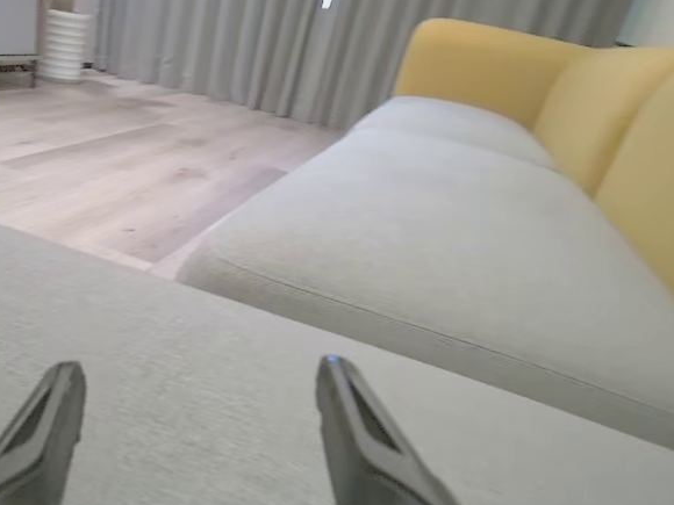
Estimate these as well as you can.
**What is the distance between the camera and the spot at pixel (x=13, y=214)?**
136.8 centimeters or so.

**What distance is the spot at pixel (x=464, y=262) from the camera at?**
Approximately 64.9 centimeters.

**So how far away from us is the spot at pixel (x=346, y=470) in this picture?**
Somewhere near 8.7 centimeters.

